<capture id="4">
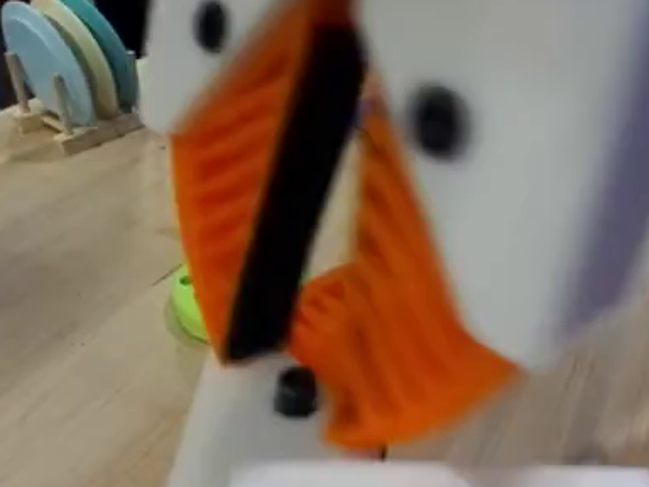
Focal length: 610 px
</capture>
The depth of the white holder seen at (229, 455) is 14.4 cm.
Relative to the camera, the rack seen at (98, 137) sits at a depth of 59.9 cm.
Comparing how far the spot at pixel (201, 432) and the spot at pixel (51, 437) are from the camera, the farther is the spot at pixel (51, 437).
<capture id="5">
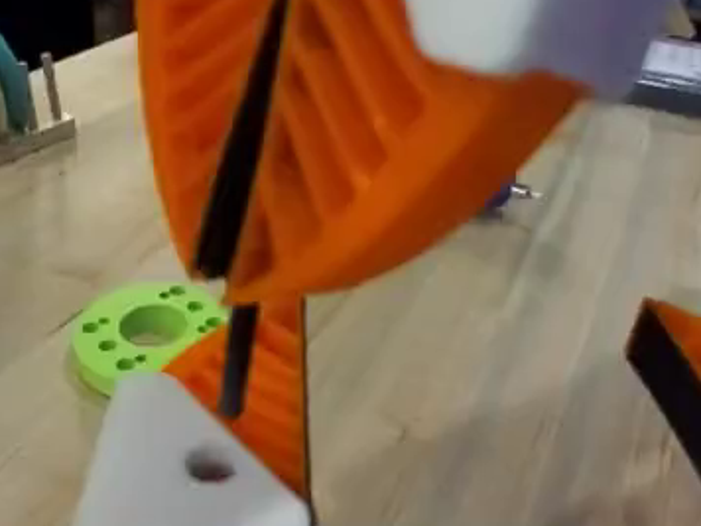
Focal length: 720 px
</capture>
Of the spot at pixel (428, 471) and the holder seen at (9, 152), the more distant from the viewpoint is the holder seen at (9, 152).
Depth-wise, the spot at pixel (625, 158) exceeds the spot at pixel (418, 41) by 59.2 cm.
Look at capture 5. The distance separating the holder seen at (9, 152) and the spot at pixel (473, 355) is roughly 41.3 cm.
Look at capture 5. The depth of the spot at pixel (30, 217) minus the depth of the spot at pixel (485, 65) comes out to 42.5 cm.
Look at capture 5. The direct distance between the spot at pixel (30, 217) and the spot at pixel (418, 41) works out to 48.6 cm.
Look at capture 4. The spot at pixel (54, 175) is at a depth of 55.4 cm.
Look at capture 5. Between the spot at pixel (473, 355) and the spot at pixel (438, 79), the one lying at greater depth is the spot at pixel (473, 355).
